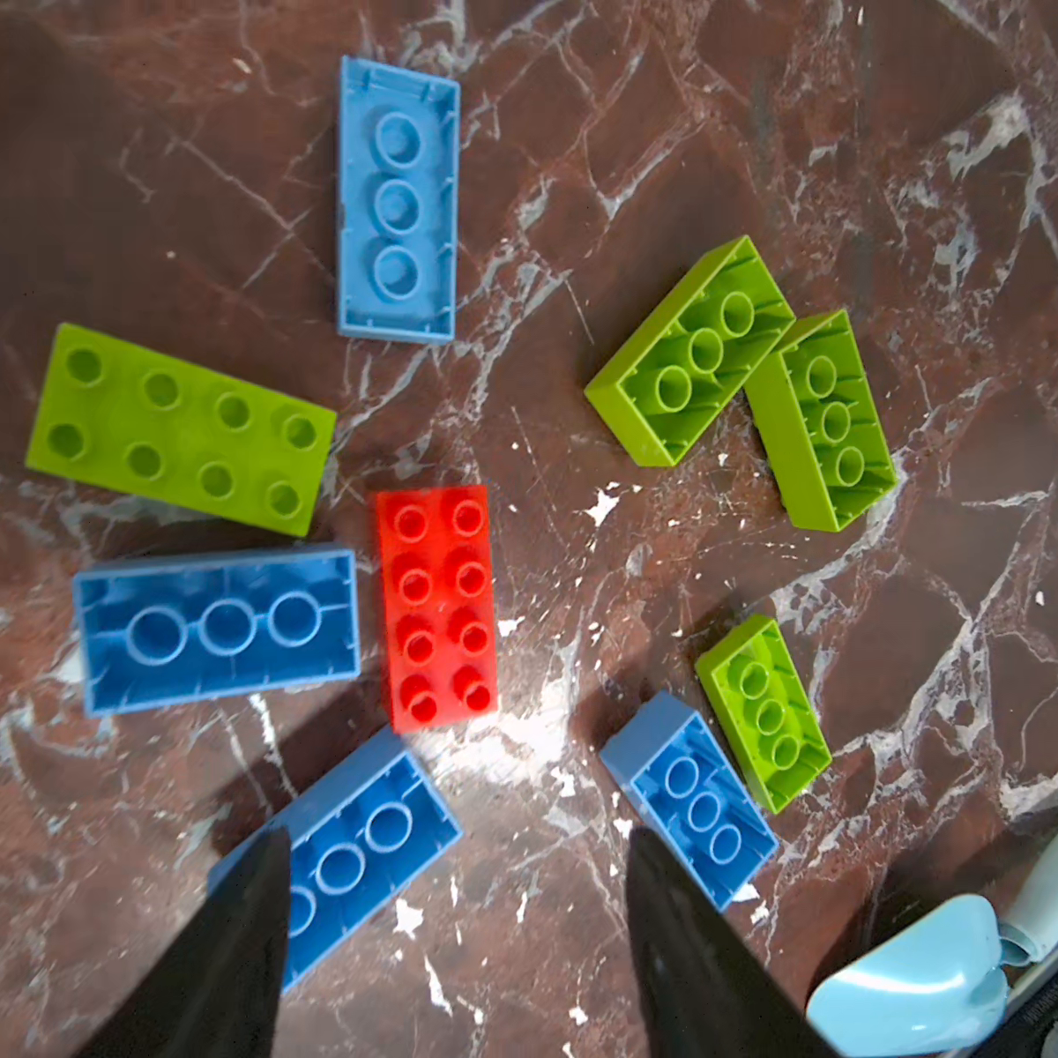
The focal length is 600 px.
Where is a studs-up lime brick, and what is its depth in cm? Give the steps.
Location: (181, 428)
Endpoints: (165, 501), (199, 366)
Span in pixels = √((199 − 165)² + (501 − 366)²) = 139 px
Actual span ≈ 3.2 cm
Depth = focal length × actual span / span in pixels = 600 × 3.2 / 139 = 13.8 cm
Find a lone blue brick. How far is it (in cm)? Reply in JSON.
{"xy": [399, 197], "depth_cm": 16.3}
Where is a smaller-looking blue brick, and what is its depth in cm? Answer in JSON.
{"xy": [690, 812], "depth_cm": 19.8}
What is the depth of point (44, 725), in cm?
15.6
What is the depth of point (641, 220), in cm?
19.7
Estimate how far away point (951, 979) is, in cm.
24.8
